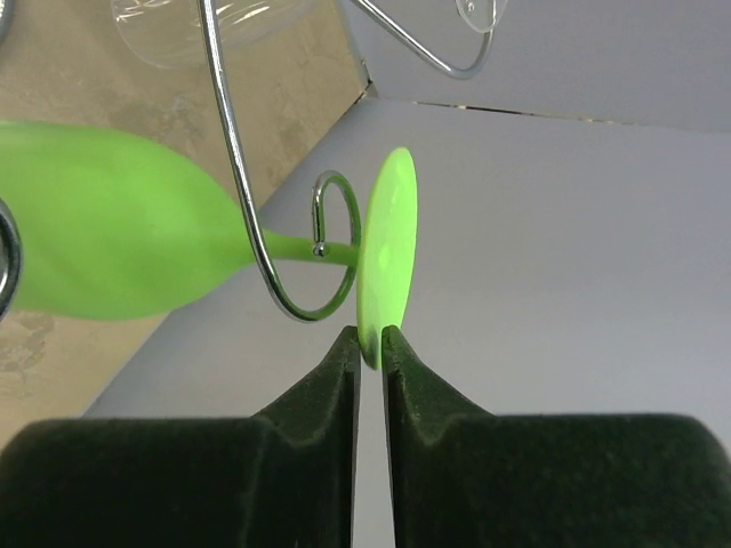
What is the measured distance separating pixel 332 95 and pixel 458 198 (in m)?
0.227

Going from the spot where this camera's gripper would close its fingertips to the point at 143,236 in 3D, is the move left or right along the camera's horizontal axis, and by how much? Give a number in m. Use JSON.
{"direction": "left", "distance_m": 0.077}

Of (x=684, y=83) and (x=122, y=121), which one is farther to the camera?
(x=684, y=83)

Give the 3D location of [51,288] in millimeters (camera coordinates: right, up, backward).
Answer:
(-110, -3, -152)

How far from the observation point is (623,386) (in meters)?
0.363

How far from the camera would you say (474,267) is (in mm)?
468

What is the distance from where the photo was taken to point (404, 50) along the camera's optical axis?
0.599 metres

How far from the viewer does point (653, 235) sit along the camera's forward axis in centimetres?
43.2

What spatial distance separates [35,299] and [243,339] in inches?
13.34

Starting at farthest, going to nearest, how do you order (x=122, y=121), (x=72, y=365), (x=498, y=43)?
(x=498, y=43) → (x=72, y=365) → (x=122, y=121)

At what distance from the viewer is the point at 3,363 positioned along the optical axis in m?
0.373

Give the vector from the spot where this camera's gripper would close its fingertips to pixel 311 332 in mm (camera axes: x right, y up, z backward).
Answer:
(-64, -39, -320)

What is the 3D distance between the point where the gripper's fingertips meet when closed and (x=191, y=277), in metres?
0.068

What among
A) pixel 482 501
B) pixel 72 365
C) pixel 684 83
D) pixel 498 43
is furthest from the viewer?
pixel 498 43

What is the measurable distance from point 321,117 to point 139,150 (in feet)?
1.518

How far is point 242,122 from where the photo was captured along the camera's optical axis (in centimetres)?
49.6

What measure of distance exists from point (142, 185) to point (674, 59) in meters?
0.514

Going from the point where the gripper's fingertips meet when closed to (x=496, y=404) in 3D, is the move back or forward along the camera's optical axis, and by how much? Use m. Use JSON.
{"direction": "forward", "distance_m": 0.232}

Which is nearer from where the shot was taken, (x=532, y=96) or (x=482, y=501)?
(x=482, y=501)

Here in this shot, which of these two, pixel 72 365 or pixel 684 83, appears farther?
pixel 684 83

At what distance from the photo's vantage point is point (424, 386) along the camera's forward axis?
91 mm

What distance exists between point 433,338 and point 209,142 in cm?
30.8

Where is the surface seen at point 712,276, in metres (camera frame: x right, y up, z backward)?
(0.301, 0.003, -0.393)

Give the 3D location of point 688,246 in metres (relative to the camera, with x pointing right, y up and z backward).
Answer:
(0.296, 0.032, -0.416)

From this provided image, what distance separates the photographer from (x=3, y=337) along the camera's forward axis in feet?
1.205

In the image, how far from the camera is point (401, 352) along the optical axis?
0.113m

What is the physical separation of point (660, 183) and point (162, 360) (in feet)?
1.871
